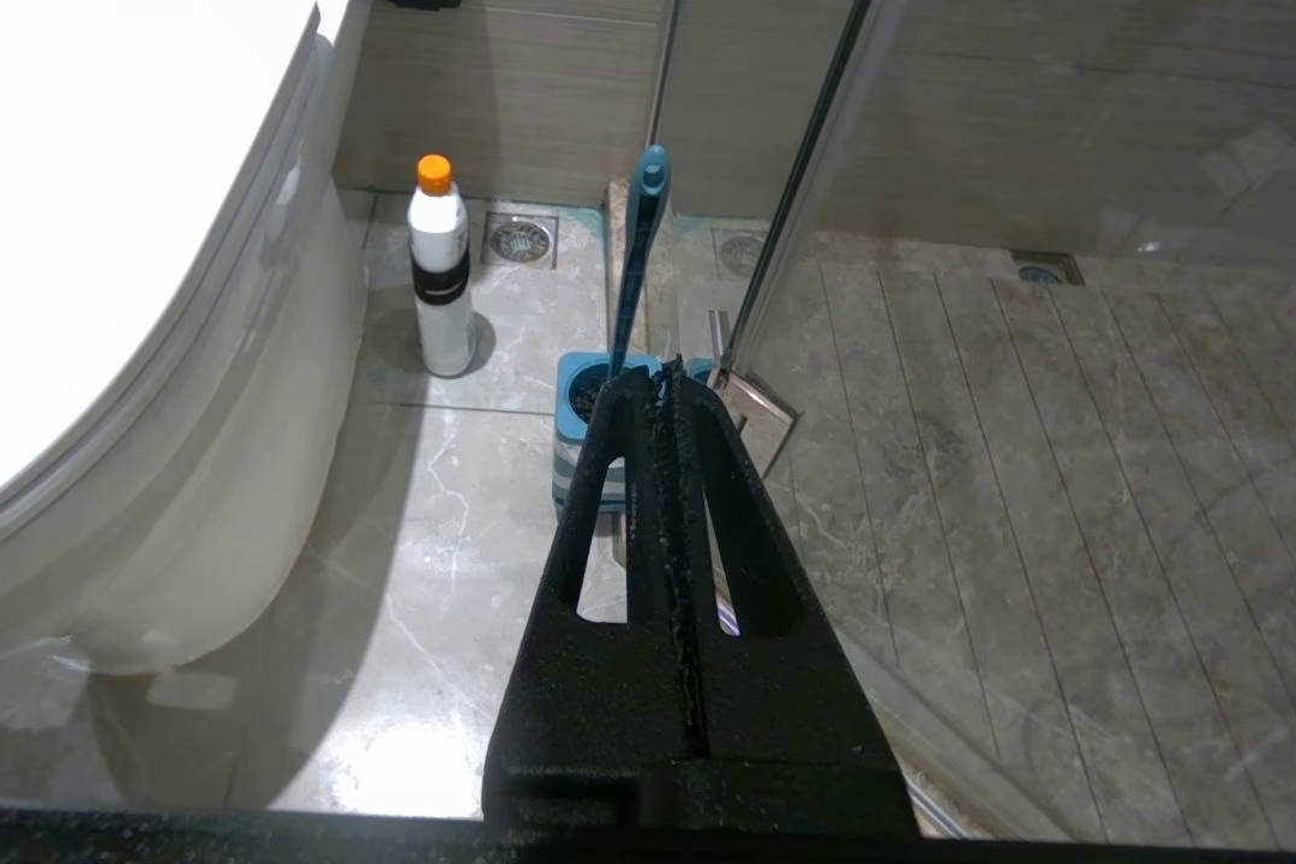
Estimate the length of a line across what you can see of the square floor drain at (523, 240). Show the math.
Real span ≈ 9.5 cm
Endpoints: (483, 238), (555, 243)
Apparent span = √((555 − 483)² + (243 − 238)²) = 72 px
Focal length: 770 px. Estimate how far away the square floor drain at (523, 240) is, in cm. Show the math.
Depth = focal length × real span ÷ apparent span = 770 × 9.5 ÷ 72 = 101.6 cm
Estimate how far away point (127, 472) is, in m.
0.389
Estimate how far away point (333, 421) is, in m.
0.843
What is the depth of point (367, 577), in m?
0.758
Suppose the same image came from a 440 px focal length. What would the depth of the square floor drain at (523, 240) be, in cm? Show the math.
Depth = focal length × real span ÷ apparent span = 440 × 9.5 ÷ 72 = 58.1 cm
